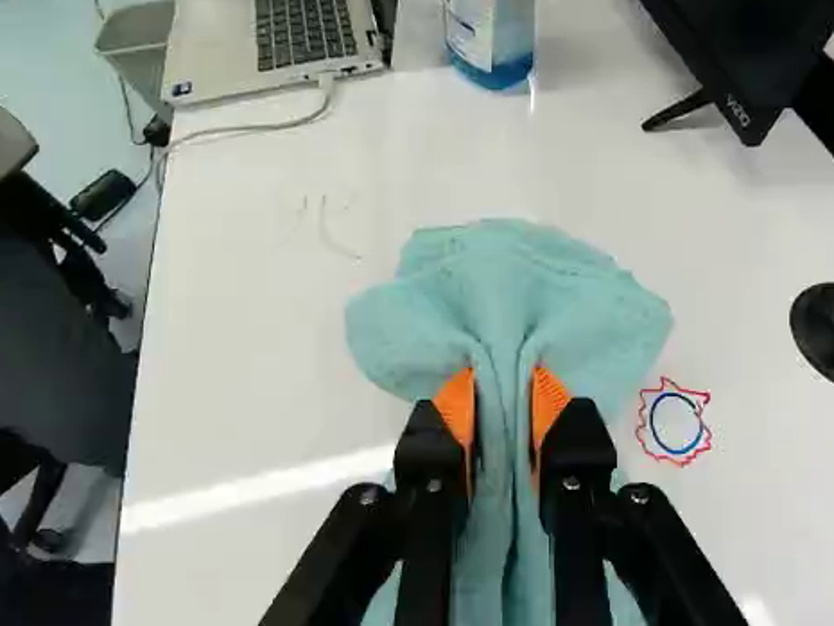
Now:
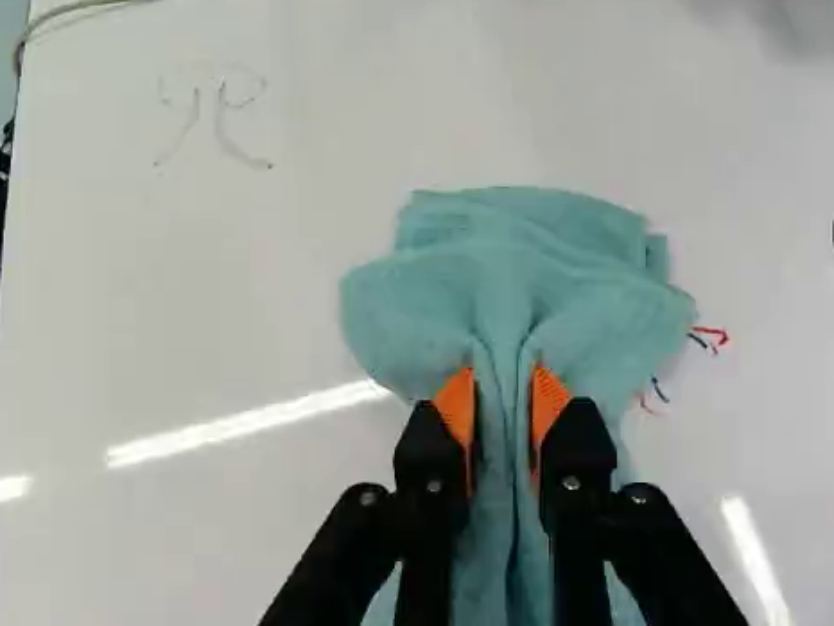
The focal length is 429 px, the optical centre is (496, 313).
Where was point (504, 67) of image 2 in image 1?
[536, 190]
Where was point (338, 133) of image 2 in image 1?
[411, 234]
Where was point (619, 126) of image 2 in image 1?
[623, 236]
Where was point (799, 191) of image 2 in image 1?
[762, 288]
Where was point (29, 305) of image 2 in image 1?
[167, 354]
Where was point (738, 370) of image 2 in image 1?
[719, 424]
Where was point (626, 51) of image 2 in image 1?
[628, 181]
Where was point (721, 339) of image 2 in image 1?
[706, 399]
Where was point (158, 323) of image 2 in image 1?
[270, 371]
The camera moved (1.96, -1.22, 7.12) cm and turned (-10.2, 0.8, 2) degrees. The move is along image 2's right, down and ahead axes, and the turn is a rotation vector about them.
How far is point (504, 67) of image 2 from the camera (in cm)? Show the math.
Match in image 1: (536, 190)
Lens distortion: small
Corrected for the turn = (536, 190) rotated by (10.2, -0.8, -2) degrees = (527, 101)
Shift in y = 101 − 67 = 34 px
Pixels from centre = 101 − 313 = -212 px
Depth = (focal length × move down − pixels from centre × move ahead) / shift = (429 × (-1.22) − (-212) × 7.12) / 34 = (-523.38 − (-1509.44)) / 34 = 986.06 / 34 = 29.0 cm
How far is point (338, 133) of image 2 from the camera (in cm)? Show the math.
Match in image 1: (411, 234)
Lens distortion: small
Corrected for the turn = (411, 234) rotated by (10.2, -0.8, -2) degrees = (396, 154)
Shift in x = 396 − 338 = 58 px
Pixels from centre = 396 − 496 = -100 px
Depth = (focal length × move right − pixels from centre × move ahead) / shift = (429 × 1.96 − (-100) × 7.12) / 58 = (840.84 − (-712)) / 58 = 1552.84 / 58 = 26.8 cm
